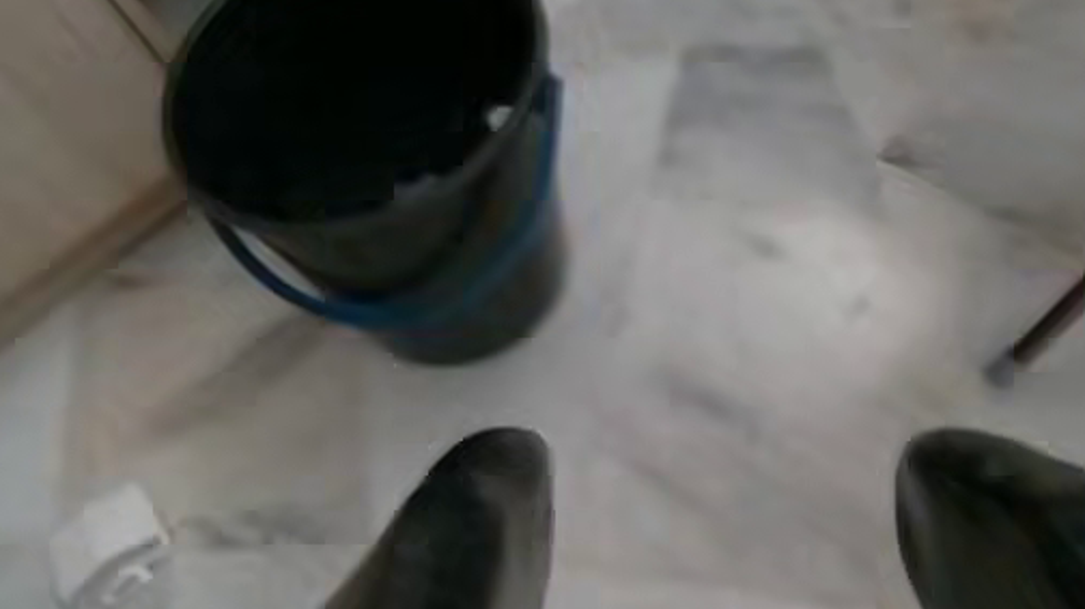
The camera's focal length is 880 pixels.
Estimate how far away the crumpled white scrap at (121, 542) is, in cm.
79.3
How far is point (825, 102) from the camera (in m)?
0.87
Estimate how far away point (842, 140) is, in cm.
85.8
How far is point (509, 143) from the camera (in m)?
0.57
